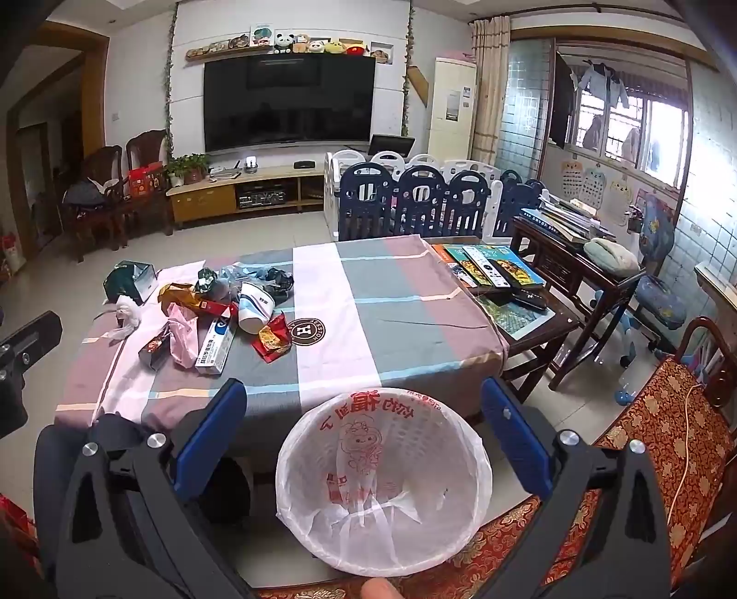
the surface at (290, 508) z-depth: 10.2 inches
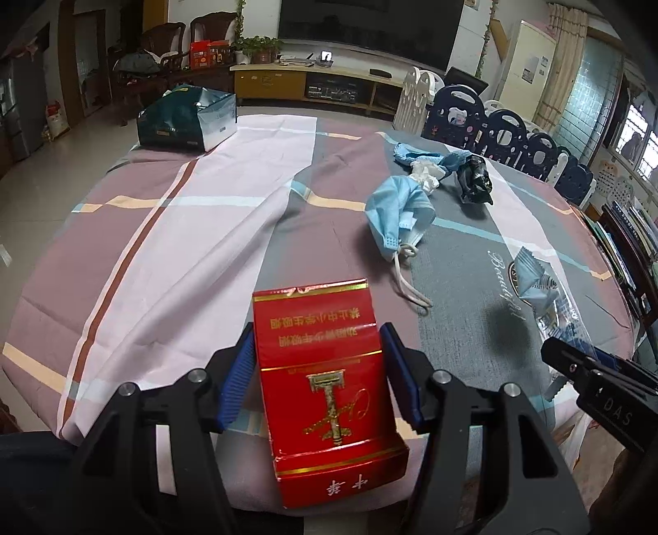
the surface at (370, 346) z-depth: 4.0 inches
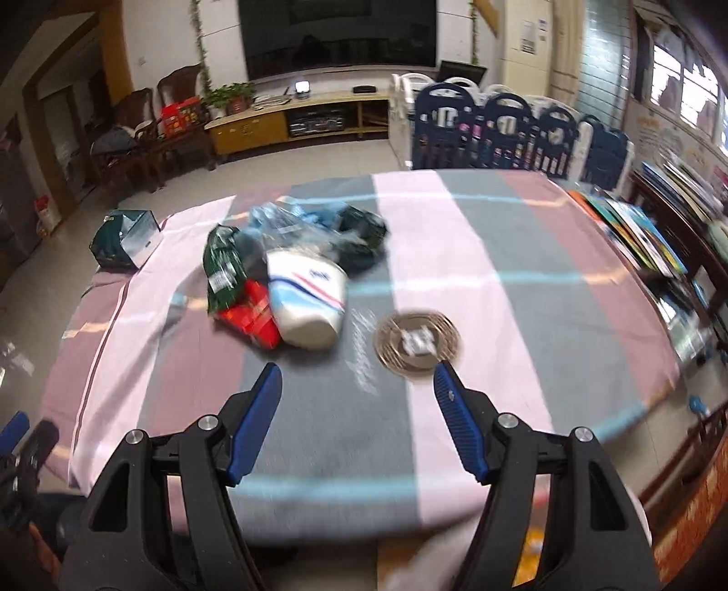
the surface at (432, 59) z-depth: 69.9 inches
